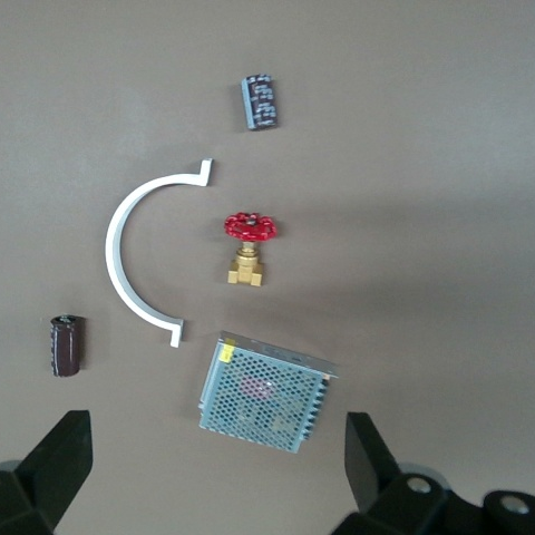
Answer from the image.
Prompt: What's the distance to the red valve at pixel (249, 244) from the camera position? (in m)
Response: 0.435m.

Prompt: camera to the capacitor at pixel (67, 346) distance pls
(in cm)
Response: 46.5cm.

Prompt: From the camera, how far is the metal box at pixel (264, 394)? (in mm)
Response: 459mm.

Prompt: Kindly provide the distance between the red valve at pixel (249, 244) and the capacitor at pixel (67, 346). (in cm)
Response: 22.5cm.

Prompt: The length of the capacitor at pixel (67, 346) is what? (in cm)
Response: 6.7cm.

